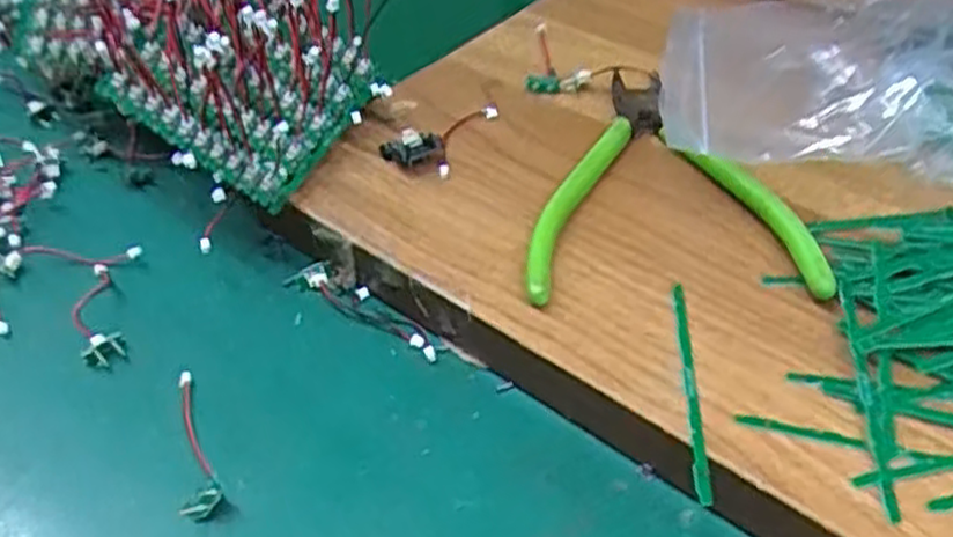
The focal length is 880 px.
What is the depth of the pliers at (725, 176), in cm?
34.7
